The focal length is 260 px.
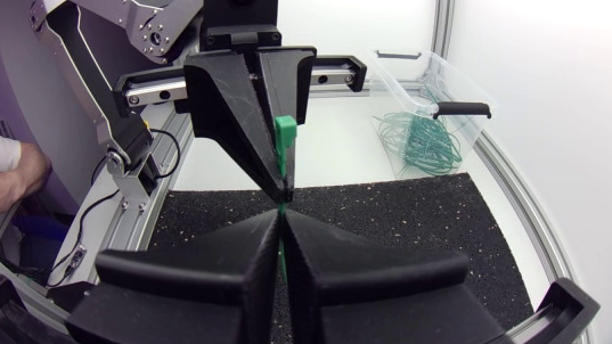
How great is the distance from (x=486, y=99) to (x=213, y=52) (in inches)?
17.51

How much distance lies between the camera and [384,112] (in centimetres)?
50.2

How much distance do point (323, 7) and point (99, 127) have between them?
22.78 inches

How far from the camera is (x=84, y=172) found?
1.153 metres

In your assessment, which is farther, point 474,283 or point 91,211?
point 91,211

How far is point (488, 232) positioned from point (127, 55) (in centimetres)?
209.8

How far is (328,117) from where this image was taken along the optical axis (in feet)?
2.082

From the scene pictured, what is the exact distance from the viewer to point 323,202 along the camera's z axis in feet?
1.390

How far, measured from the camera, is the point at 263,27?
13.8 centimetres

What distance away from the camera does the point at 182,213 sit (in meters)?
0.402

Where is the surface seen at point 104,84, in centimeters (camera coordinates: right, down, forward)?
(-29.7, -12.3, 28.1)

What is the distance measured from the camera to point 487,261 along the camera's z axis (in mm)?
316

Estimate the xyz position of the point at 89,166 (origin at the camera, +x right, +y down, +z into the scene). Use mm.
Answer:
(-1332, 6, 1194)

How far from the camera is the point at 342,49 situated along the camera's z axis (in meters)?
0.654

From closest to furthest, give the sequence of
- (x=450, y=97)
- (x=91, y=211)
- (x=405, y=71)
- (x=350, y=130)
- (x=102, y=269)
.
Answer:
(x=102, y=269) → (x=91, y=211) → (x=450, y=97) → (x=350, y=130) → (x=405, y=71)

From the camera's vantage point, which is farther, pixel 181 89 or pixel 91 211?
pixel 91 211

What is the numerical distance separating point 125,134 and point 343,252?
39.8 centimetres
